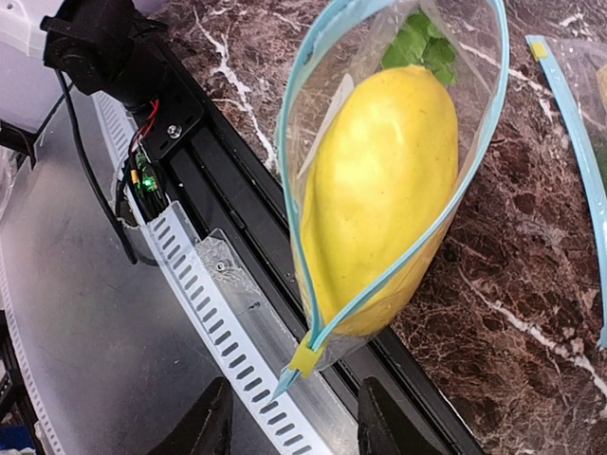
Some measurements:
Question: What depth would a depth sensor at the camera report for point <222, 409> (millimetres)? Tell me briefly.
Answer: I'd say 80 mm.

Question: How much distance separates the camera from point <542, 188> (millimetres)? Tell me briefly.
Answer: Approximately 182 mm.

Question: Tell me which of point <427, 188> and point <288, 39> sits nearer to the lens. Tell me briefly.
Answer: It's point <427, 188>.

